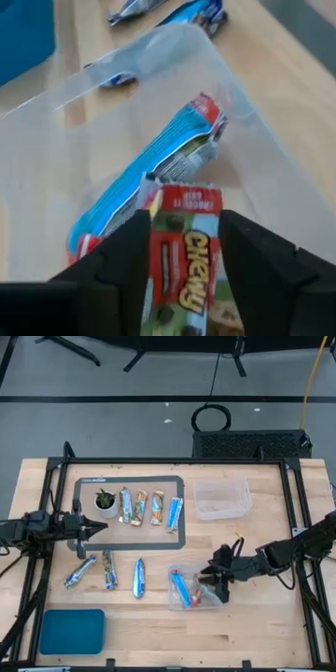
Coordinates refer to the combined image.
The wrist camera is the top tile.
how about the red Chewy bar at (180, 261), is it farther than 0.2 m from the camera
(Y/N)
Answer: N
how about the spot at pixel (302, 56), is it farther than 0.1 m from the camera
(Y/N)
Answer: Y
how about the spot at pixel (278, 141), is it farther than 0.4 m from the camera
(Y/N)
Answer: N
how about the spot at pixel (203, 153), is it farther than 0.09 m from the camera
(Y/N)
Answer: Y
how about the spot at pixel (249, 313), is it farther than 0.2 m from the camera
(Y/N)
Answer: N
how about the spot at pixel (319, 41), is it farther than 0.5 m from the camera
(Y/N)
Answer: N
